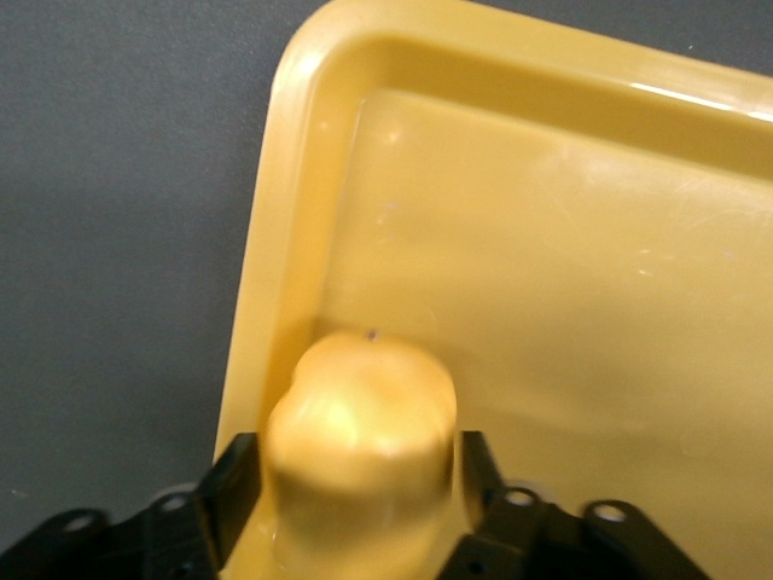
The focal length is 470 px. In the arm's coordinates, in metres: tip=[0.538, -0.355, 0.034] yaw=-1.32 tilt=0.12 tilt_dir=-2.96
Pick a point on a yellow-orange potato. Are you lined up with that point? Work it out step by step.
Yellow-orange potato: pixel (364, 422)
Spot straight below the gripper: (360, 472)
Error right in the image: about 0.003 m
Error up in the image: about 0.028 m
Image right, in the arm's axes = (cos(yaw), sin(yaw)) = (cos(-1.32), sin(-1.32)) = (0.248, -0.969)
Image up, in the arm's axes = (-sin(yaw), cos(yaw)) = (0.969, 0.248)
Move = error right * image right + error up * image up = 0.003 * (0.248, -0.969) + 0.028 * (0.969, 0.248) = (0.028, 0.004) m
Goal = tip + move = (0.538, -0.355) + (0.028, 0.004) = (0.566, -0.351) m
Length of the move = sqrt(0.028^2 + 0.004^2) = 0.028 m
Lined up (within 0.02 m)? 0.028 >= 0.02, so no
